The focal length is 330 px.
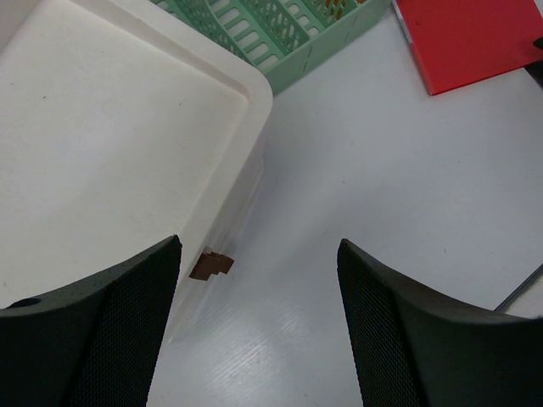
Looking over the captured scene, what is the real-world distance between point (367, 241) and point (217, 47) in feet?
1.131

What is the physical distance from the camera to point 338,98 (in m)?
0.495

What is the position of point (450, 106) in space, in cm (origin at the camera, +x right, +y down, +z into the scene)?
(27.8, -15.4, 50.9)

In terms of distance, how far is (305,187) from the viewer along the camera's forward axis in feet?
1.554

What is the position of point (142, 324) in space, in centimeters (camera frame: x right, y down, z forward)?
(-4.2, 3.9, 10.7)

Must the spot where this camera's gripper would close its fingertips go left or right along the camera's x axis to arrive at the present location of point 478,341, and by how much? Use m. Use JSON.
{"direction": "right", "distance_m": 0.037}

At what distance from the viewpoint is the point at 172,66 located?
8.98 inches

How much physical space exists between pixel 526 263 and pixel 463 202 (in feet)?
0.425

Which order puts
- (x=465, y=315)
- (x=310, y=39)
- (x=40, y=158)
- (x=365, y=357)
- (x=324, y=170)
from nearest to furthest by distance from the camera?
(x=465, y=315)
(x=365, y=357)
(x=40, y=158)
(x=310, y=39)
(x=324, y=170)

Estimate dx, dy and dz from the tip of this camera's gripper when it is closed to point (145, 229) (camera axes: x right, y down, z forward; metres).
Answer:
(-0.075, -0.002, 0.066)

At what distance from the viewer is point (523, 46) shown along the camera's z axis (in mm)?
521

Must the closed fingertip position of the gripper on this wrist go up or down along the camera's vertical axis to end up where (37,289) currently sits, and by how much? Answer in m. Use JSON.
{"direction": "down", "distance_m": 0.035}

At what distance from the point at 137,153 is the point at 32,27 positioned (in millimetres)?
112

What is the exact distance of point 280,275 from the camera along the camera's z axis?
0.455 metres

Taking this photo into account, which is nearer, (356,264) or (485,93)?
(356,264)

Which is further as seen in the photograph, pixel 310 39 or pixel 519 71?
pixel 519 71

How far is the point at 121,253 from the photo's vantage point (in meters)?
0.212

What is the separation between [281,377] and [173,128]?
36.3 cm

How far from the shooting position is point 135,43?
0.227 metres

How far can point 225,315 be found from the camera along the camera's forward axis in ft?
1.453

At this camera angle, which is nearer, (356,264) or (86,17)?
(356,264)

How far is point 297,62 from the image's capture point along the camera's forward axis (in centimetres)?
43.2

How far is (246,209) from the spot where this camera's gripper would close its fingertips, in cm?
31.2

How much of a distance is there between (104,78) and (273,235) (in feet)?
0.965

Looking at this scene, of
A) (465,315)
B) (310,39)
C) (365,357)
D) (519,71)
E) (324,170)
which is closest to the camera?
(465,315)

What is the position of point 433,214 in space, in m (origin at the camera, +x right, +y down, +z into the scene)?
(0.239, 0.012, 0.485)

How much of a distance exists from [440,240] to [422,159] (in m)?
0.122
